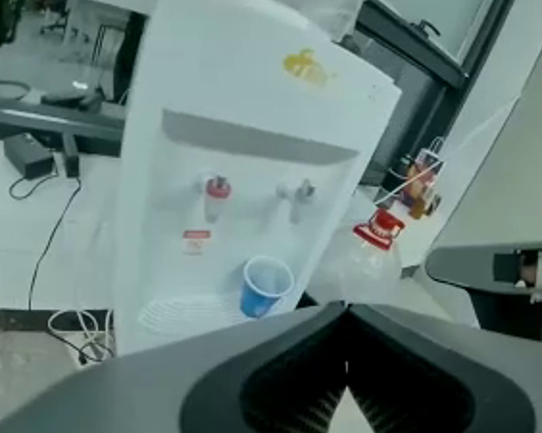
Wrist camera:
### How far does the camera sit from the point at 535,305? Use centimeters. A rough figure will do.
15 cm.

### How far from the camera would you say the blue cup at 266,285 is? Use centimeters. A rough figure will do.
It's 45 cm away.

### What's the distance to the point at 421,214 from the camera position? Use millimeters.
1194 mm.

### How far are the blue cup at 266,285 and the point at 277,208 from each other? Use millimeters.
The distance is about 121 mm.

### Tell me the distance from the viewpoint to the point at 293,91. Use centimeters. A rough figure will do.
Maybe 27 cm.

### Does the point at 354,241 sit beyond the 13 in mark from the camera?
Yep.

